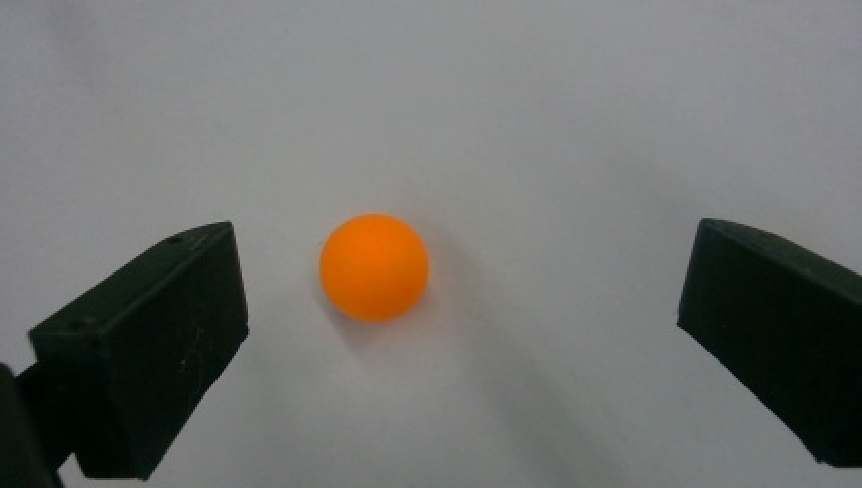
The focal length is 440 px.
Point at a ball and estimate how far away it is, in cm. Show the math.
Location: (375, 267)
Edge pixels: (375, 212), (375, 322)
Apparent span = 322 - 212 = 110 px
Real span ≈ 3.9 cm
Distance from the camera = focal length × real span / apparent span = 440 × 3.9 / 110 = 15.6 cm
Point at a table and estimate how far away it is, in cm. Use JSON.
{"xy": [570, 123], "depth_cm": 21.1}
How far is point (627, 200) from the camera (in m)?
0.19
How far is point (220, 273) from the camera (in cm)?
7.9
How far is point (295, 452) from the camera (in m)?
0.16
